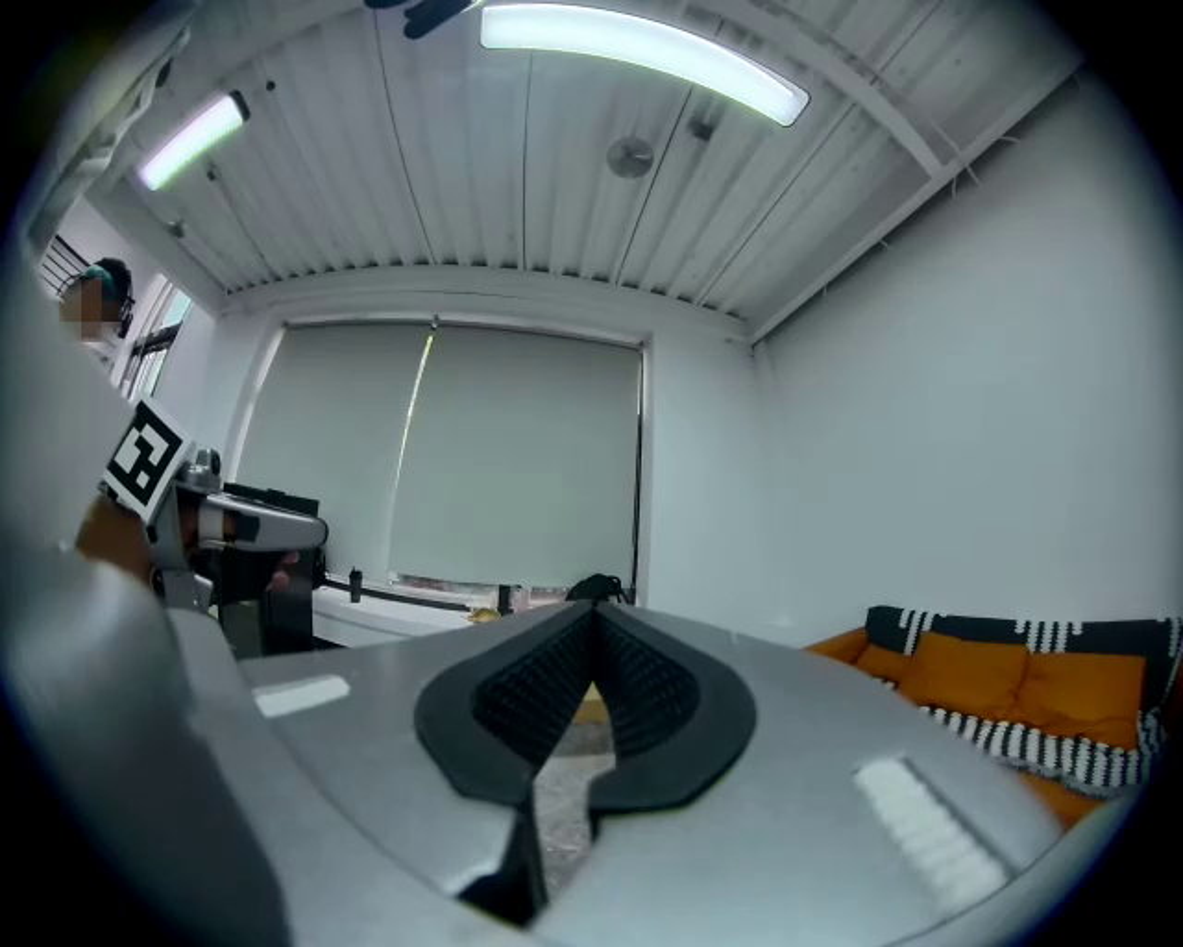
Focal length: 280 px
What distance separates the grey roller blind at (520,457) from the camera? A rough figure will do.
189 cm.

